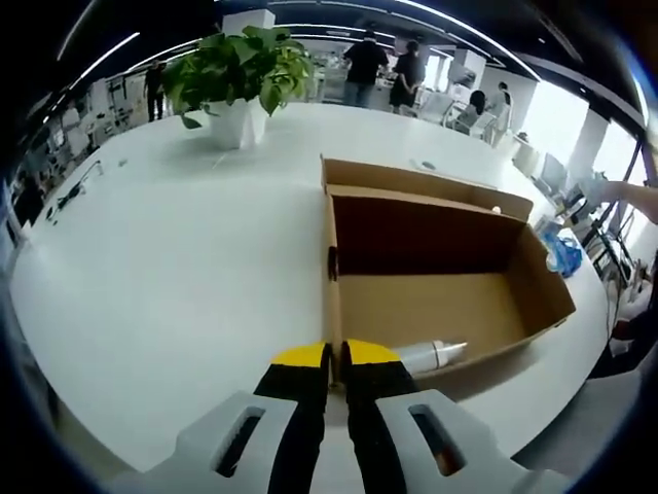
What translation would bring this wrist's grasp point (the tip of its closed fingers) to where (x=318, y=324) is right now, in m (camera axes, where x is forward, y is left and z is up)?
(0.077, 0.016, -0.027)

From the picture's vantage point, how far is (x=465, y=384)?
0.534 feet

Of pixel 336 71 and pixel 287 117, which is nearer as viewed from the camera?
pixel 287 117

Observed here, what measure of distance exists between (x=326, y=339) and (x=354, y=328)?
0.028m

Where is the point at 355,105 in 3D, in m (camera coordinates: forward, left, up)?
(2.315, -0.228, 1.747)

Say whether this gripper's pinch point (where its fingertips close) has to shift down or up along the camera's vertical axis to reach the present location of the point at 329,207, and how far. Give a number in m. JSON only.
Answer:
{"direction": "up", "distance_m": 0.082}

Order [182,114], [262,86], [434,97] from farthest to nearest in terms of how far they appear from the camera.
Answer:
1. [434,97]
2. [182,114]
3. [262,86]

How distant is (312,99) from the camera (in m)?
2.629

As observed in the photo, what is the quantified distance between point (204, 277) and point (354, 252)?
0.178m

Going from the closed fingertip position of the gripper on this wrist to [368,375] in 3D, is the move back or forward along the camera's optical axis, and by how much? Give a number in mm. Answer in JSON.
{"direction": "back", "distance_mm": 50}

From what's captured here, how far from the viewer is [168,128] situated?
24.00 inches

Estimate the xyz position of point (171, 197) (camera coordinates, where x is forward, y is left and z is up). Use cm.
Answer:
(30.7, 30.5, 8.8)

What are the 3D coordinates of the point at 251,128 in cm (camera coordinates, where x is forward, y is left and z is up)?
(41.9, 19.6, 26.8)

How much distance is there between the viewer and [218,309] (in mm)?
195

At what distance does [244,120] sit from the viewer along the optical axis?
0.391 metres

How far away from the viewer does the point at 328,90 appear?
240.4 centimetres

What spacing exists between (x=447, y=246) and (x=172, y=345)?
1.090ft

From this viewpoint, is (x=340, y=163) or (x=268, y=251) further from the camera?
(x=340, y=163)

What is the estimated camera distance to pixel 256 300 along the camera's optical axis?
21.0cm

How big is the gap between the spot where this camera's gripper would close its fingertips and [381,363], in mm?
48

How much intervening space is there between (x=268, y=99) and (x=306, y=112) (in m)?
0.472

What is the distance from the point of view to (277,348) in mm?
180

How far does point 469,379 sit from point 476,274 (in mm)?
153

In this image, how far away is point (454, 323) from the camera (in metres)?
0.211

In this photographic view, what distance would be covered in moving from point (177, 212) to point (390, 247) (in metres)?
0.328

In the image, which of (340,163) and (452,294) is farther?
(340,163)

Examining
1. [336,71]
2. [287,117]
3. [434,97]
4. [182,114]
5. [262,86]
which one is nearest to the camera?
[262,86]
